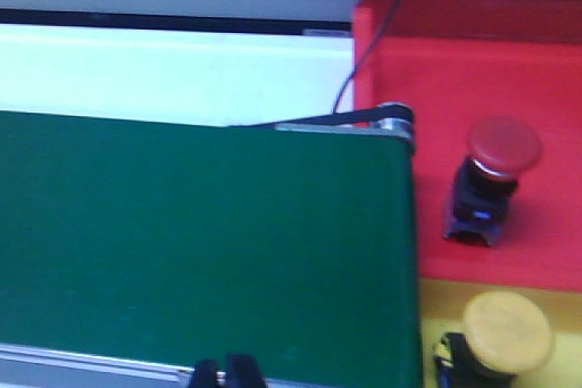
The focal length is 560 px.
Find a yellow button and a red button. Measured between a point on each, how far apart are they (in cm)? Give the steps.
Yellow button: at (507, 330), depth ≈ 24.9 cm
Red button: at (504, 143), depth ≈ 30.1 cm
Difference across the image ≈ 9.5 cm
Depth difference = 30.1 − 24.9 = 5.2 cm
Distance = √(difference across the image² + depth difference²) = √(9.5² + 5.2²) = 10.8 cm
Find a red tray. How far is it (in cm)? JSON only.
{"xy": [466, 57], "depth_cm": 44.0}
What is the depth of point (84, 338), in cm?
26.7
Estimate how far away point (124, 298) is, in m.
0.277
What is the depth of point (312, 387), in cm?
25.0
